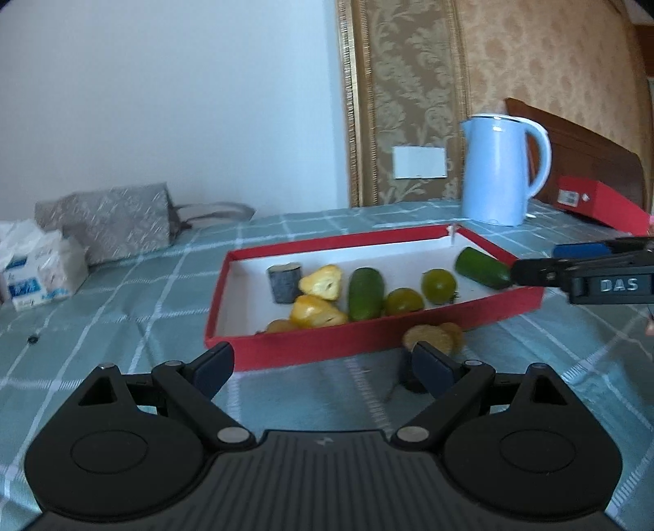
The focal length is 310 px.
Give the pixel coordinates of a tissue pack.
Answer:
(39, 265)

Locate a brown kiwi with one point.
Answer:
[433,339]

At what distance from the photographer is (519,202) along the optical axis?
1.756ft

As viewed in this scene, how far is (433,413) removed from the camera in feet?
0.221

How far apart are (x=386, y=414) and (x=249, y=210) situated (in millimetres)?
562

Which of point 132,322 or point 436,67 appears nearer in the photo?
point 132,322

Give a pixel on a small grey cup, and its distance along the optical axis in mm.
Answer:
(285,282), 290 mm

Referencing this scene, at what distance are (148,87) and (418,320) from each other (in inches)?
33.03

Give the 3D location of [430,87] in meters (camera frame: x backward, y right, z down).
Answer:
(-0.715, 0.299, -0.522)

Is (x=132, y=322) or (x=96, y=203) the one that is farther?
(x=96, y=203)

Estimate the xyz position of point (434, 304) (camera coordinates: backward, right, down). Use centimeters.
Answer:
(-28.2, 10.6, 3.2)

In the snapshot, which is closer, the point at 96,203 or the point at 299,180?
the point at 96,203

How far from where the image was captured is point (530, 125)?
474mm

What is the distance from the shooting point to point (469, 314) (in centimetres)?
22.9

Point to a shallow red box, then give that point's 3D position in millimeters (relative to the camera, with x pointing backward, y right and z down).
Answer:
(310,347), at (-210, -9, 53)

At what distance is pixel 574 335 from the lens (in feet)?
0.689

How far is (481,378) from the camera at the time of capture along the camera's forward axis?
0.082 meters

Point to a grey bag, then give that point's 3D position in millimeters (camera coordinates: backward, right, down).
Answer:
(110, 220), at (-435, -374, -89)

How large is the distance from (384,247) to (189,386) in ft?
1.136

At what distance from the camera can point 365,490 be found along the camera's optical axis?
0.044m

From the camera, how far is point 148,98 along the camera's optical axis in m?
0.611

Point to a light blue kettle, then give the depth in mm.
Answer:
(500, 169), 521 mm

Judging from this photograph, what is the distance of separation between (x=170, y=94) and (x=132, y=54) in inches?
7.44
